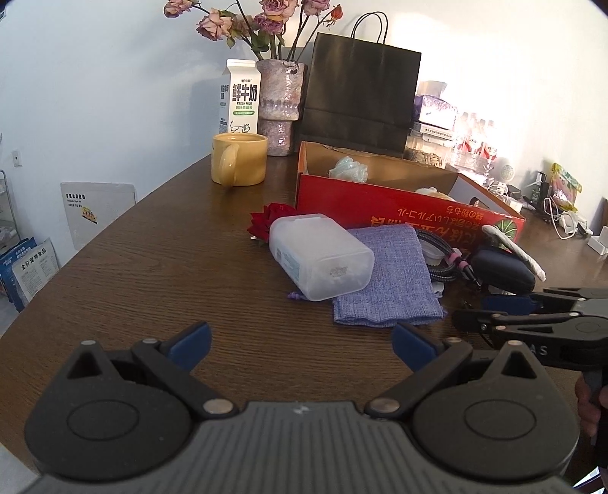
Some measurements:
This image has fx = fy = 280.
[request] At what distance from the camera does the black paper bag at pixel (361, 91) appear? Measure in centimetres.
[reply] 57.9 centimetres
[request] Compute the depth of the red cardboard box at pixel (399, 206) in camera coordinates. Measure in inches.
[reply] 12.3 inches
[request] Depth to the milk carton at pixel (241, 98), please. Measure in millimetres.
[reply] 549 millimetres
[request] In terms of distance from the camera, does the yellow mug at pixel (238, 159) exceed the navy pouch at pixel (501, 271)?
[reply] Yep
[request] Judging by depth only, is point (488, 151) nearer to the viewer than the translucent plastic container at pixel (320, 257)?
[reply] Nope
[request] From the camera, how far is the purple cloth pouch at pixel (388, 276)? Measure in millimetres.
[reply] 248 millimetres
